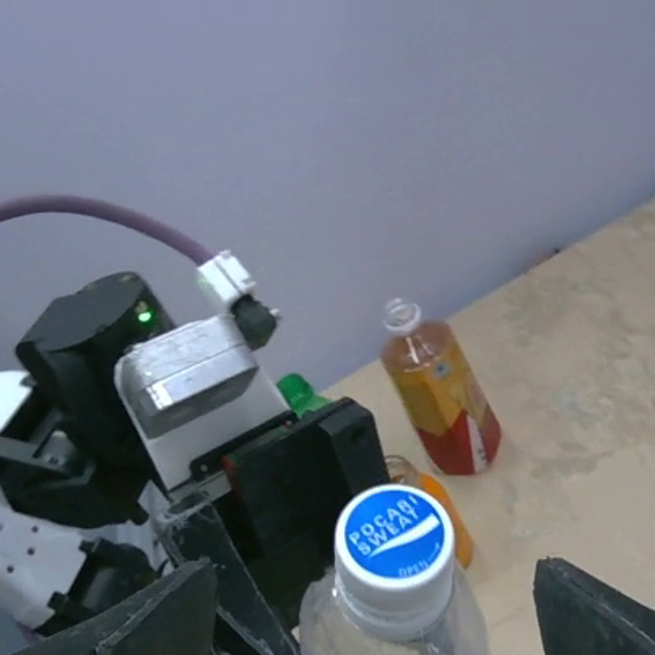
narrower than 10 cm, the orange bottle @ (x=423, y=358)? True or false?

true

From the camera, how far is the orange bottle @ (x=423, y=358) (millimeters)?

576

